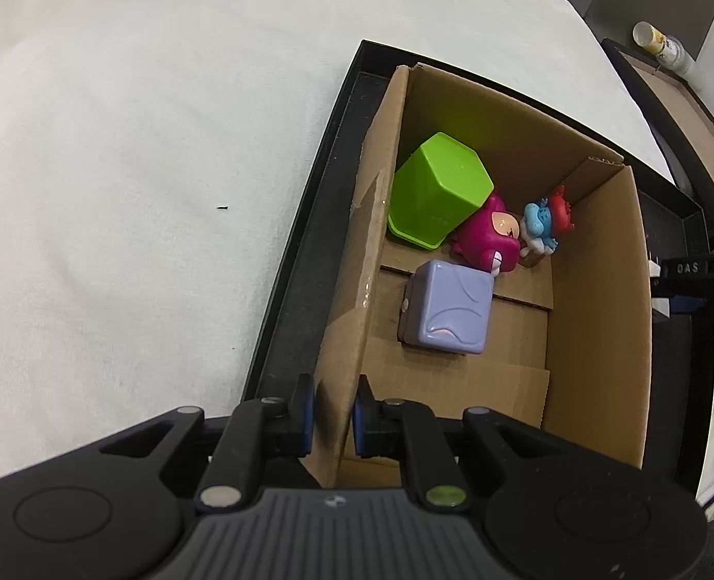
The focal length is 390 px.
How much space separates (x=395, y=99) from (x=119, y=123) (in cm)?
22.7

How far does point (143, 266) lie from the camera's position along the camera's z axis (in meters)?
0.211

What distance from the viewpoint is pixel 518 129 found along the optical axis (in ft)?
0.632

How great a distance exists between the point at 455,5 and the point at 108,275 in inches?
18.90

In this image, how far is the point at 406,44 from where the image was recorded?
1.073 ft

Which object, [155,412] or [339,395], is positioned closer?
[339,395]

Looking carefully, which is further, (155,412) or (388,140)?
(155,412)

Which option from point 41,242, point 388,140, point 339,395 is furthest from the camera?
point 41,242

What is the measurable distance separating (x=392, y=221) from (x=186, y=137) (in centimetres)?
16.2

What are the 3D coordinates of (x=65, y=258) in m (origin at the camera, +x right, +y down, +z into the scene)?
(-0.191, -0.022, 0.202)

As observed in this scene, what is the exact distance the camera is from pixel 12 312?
183 mm

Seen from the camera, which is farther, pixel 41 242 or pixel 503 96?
pixel 41 242

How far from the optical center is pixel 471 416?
0.305 ft

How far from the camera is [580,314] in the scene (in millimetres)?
214

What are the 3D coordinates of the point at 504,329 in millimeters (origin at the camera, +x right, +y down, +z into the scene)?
(96, 25, 237)

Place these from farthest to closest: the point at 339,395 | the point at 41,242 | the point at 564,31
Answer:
the point at 564,31 > the point at 41,242 > the point at 339,395

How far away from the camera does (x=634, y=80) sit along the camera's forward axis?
0.433m

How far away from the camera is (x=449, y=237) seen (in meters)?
0.243

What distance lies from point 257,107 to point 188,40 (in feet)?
0.417

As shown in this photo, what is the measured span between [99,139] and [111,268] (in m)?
0.117

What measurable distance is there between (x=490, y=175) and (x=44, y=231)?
30.7cm

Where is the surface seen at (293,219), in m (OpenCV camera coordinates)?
(-0.036, -0.040, 0.217)

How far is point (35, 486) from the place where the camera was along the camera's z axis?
0.047m
